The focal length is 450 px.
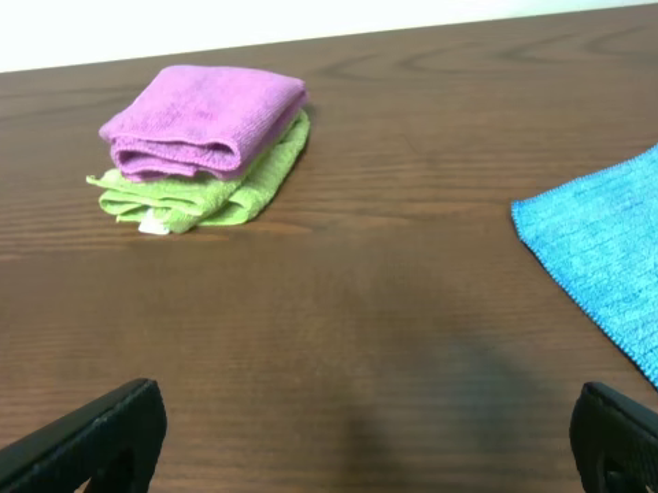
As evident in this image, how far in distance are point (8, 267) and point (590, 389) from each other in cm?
38.0

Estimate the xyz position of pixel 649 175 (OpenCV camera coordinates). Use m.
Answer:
(0.236, -0.052, 0.309)

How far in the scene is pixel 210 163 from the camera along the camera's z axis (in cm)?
30.0

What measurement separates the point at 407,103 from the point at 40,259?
0.332 metres

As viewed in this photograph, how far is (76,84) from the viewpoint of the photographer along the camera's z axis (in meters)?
0.553

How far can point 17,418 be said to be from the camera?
0.826 feet

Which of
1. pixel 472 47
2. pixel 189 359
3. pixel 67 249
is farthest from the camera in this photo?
pixel 472 47

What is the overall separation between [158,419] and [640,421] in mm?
94

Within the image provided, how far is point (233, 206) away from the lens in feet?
1.093

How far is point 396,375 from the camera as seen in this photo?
0.234m

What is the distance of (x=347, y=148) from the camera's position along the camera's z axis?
0.385 m

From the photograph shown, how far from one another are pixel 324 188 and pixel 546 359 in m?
0.202

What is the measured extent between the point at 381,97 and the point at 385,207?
16.3 centimetres

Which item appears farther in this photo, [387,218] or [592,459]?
[387,218]

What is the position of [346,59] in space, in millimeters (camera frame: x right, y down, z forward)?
(21, -213, 507)

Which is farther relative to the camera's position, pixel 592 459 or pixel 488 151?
pixel 488 151

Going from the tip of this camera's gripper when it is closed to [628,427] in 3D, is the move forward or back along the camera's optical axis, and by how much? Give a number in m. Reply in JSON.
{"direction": "back", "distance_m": 0.024}

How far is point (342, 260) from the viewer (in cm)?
29.6

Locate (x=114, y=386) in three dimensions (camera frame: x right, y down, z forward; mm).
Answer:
(-119, 78, 256)

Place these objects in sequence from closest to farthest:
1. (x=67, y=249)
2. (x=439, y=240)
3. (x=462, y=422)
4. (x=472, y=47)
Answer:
1. (x=462, y=422)
2. (x=439, y=240)
3. (x=67, y=249)
4. (x=472, y=47)

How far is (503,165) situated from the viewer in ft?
1.116

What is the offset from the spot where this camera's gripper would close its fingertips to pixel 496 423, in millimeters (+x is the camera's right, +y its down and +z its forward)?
(75, 52, 113)

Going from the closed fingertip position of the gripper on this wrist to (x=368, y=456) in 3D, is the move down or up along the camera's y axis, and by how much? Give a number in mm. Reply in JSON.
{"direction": "down", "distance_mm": 65}

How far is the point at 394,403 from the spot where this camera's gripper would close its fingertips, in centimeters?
13.9

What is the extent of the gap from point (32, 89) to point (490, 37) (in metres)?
0.547

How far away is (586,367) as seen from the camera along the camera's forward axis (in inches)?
8.65

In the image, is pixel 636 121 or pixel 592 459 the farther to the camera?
pixel 636 121
